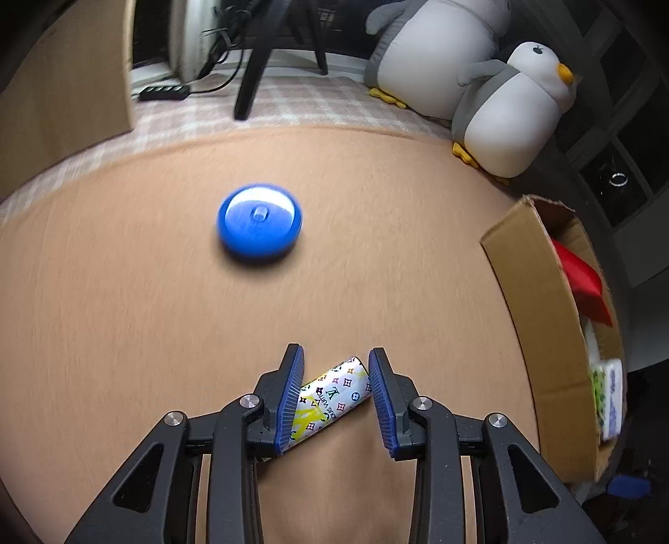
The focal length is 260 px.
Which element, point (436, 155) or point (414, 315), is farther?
point (436, 155)

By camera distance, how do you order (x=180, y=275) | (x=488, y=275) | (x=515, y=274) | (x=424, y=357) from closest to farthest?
(x=180, y=275), (x=424, y=357), (x=515, y=274), (x=488, y=275)

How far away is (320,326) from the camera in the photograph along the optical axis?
0.451ft

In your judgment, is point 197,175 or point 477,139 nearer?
point 197,175

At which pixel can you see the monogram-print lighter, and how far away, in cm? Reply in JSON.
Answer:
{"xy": [333, 397], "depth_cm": 11.4}

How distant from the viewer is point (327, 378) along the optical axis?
0.119 m

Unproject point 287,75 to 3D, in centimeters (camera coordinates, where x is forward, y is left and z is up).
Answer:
(25.6, 6.5, 28.0)

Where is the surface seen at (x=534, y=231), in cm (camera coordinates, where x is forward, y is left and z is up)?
(14.8, -15.0, 4.0)

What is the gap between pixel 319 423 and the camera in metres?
0.108

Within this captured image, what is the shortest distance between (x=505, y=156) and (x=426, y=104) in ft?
0.425

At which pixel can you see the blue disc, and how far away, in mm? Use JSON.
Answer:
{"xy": [259, 224], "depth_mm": 136}

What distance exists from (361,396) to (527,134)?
0.314m

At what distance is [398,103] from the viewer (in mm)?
285

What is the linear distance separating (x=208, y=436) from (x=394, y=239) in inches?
6.31

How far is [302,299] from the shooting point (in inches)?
5.52

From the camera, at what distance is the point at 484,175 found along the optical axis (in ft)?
0.893

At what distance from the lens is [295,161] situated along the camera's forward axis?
0.597 ft

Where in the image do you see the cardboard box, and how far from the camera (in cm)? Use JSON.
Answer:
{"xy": [539, 330], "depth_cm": 15.4}

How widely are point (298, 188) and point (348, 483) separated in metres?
0.188

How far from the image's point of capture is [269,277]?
0.140 m
